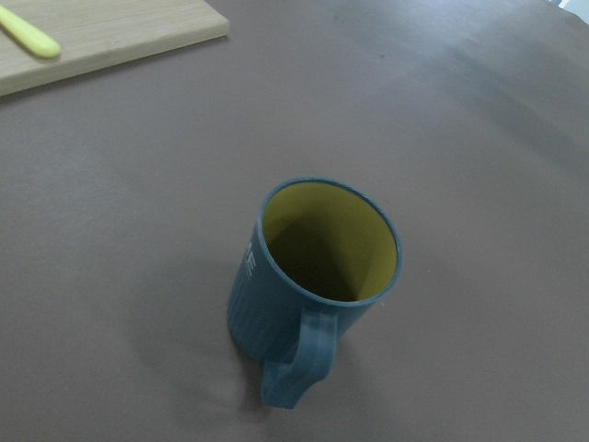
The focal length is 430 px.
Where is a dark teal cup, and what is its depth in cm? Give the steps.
Pixel: (324, 257)
Endpoints: (247, 352), (364, 195)
Size in the image = √((364 − 247)² + (352 − 195)²) = 196 px
True size ≈ 11.6 cm
Depth = focal length × true size ÷ size in the image = 430 × 11.6 ÷ 196 = 25.4 cm
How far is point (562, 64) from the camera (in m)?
0.801
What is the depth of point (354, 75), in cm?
52.9
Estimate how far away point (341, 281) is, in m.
0.274
